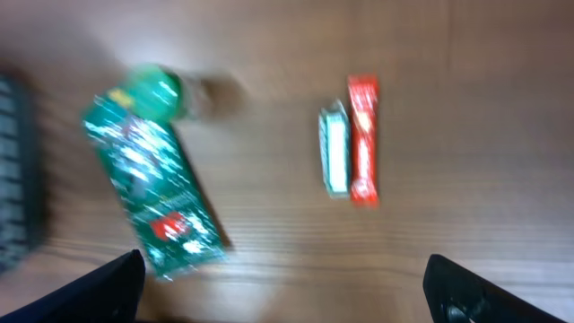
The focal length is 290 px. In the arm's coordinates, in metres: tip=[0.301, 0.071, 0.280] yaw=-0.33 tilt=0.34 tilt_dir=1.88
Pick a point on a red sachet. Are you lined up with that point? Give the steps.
Red sachet: at (363, 84)
Going straight down, the gripper lands at: (331, 157)
Error right in the picture: about 0.034 m
Error up in the picture: about 0.087 m
Picture right, in the arm's axes = (cos(yaw), sin(yaw)) = (cos(-0.33), sin(-0.33)) = (0.946, -0.324)
Picture up, in the arm's axes = (-sin(yaw), cos(yaw)) = (0.324, 0.946)
Move = error right * picture right + error up * picture up = 0.034 * (0.946, -0.324) + 0.087 * (0.324, 0.946) = (0.060, 0.071) m
New position = tip + move = (0.301, 0.071) + (0.060, 0.071) = (0.361, 0.142) m
Distance to move = sqrt(0.060^2 + 0.071^2) = 0.093 m
Lined up (within 0.02 m)? 0.093 >= 0.02, so no
